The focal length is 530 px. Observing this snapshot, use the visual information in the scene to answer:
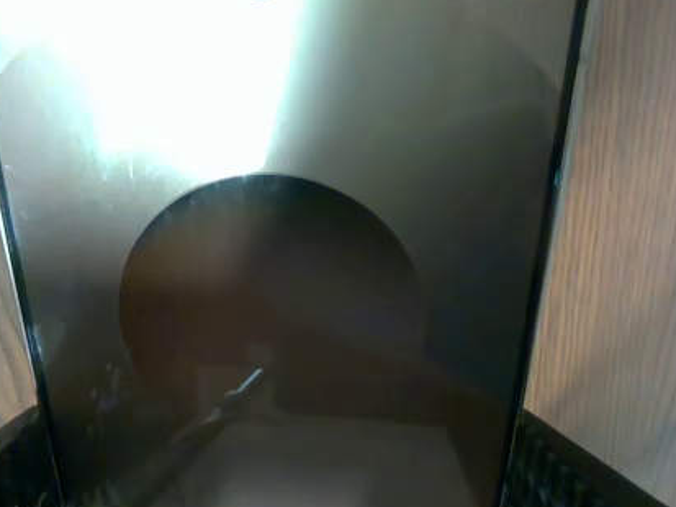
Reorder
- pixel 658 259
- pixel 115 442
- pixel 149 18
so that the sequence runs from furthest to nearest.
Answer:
pixel 658 259 → pixel 115 442 → pixel 149 18

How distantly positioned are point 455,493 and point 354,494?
1.7 centimetres

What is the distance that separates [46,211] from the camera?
0.232ft

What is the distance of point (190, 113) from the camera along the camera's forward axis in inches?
2.67

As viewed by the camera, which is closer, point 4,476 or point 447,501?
point 4,476

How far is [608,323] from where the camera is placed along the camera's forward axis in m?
0.35

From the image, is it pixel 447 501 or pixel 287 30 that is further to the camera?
pixel 447 501

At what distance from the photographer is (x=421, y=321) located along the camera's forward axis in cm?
8.0

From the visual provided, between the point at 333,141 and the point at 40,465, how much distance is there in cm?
6.6

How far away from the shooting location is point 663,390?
16.20 inches

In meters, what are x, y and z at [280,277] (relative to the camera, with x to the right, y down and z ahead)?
(-0.008, 0.003, 0.077)

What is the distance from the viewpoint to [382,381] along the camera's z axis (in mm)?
83

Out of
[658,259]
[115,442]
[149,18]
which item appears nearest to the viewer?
[149,18]

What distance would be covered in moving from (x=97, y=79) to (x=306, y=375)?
0.168ft

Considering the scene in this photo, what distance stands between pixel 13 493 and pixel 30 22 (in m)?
0.06

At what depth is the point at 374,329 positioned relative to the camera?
0.08m

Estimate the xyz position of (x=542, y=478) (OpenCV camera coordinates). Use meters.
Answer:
(0.029, 0.032, 0.079)

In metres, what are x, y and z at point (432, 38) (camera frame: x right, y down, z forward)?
(0.012, -0.027, 0.066)

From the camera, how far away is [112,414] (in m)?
0.08

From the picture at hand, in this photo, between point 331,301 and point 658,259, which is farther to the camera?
point 658,259

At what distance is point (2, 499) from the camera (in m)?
0.07

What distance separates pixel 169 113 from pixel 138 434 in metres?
0.05

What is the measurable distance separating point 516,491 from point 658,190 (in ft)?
0.95
